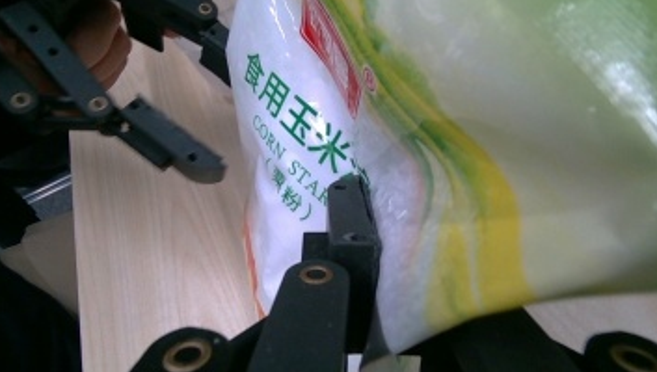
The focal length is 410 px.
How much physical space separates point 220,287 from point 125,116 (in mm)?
114

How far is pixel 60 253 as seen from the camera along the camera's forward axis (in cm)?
35.3

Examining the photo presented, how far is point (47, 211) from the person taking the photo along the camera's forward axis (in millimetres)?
1163

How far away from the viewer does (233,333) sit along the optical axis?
0.204 m

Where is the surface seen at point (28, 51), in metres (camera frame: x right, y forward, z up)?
(-0.102, 0.135, 0.046)

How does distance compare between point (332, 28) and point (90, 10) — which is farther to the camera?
point (90, 10)

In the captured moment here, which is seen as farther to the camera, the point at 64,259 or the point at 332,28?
the point at 64,259

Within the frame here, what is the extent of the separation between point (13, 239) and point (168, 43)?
1.167 ft

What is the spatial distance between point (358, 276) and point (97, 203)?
25.3 cm

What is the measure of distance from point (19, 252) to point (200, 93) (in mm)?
236

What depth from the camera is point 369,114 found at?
0.315 ft

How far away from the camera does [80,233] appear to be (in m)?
0.262

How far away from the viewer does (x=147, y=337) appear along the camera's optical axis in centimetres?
21.3

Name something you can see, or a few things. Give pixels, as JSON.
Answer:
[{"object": "bag", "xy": [490, 95]}]

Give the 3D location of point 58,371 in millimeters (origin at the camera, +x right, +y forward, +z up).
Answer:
(-192, 284, -131)

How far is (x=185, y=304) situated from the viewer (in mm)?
219

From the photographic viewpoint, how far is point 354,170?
0.112 m

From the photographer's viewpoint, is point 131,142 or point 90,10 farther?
point 90,10
